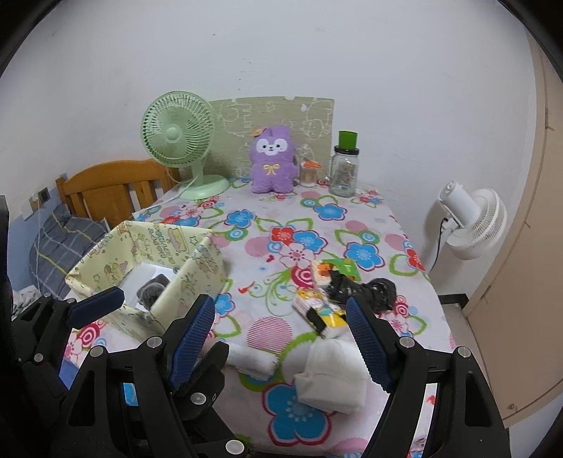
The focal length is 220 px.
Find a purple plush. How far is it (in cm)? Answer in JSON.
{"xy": [273, 162], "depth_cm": 58.4}
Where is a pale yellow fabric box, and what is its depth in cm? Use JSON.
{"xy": [197, 278], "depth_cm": 24.6}
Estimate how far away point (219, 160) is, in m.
0.71
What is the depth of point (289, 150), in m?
0.60
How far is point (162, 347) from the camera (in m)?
0.07
